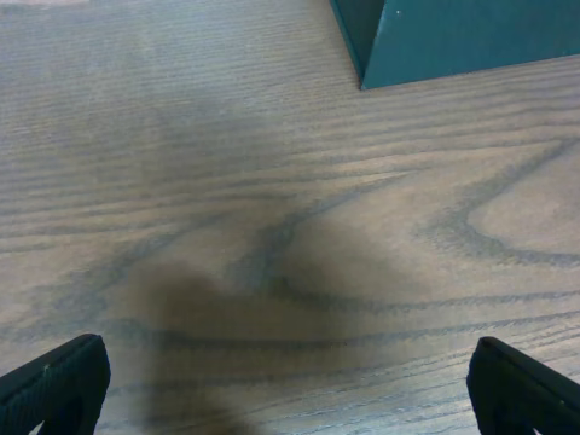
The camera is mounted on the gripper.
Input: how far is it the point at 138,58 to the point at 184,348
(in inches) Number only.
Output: 7.3
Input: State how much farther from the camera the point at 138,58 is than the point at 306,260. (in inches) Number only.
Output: 1.9
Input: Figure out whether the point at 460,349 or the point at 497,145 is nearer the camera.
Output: point at 460,349
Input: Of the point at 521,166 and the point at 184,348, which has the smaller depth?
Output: point at 184,348
